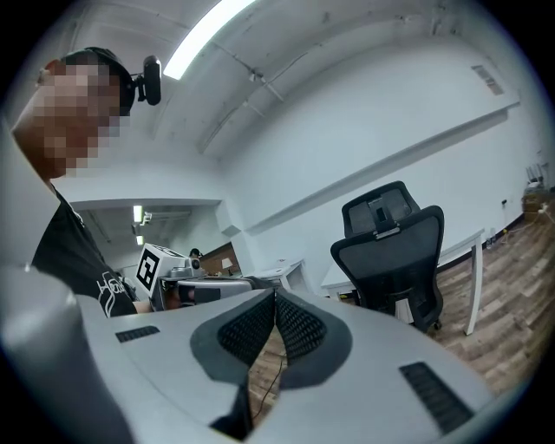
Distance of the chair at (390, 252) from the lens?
about 431 mm
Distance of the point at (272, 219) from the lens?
about 2003 mm
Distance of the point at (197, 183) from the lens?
about 1890 mm
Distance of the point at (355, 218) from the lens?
about 511 mm
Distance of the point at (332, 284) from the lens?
about 682 mm
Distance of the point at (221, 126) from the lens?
about 1720 mm
